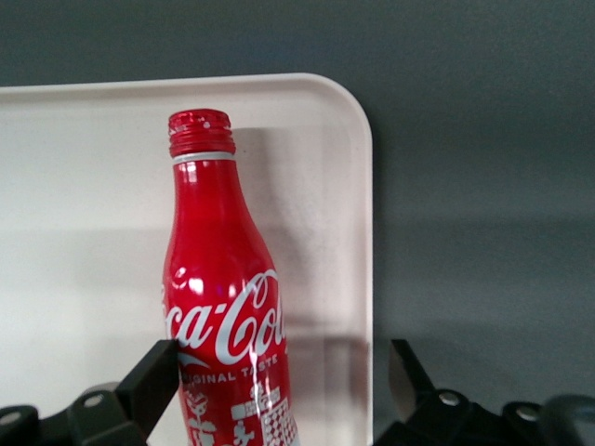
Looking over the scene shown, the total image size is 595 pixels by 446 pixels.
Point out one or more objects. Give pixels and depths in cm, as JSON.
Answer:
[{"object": "bottle", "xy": [218, 296], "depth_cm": 13.6}]

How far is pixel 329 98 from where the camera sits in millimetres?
179

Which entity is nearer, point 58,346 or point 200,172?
point 200,172

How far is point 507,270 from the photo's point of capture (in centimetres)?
18.1

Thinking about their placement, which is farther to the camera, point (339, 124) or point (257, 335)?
point (339, 124)

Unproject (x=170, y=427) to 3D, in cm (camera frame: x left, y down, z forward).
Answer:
(7.3, 11.4, 19.7)

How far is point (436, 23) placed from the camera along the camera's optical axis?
0.18 meters

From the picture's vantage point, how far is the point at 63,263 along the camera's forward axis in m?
0.20

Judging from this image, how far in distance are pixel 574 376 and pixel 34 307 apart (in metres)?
0.29

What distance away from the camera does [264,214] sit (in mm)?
187

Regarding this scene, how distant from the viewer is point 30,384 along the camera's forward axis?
20.2 cm

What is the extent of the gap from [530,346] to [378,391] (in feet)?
0.27

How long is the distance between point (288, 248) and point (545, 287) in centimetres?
13.2

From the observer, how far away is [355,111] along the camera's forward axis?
174mm

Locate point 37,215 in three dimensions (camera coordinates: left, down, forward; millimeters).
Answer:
(145, -5, 195)

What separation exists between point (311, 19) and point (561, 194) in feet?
0.50

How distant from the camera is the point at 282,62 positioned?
182 millimetres
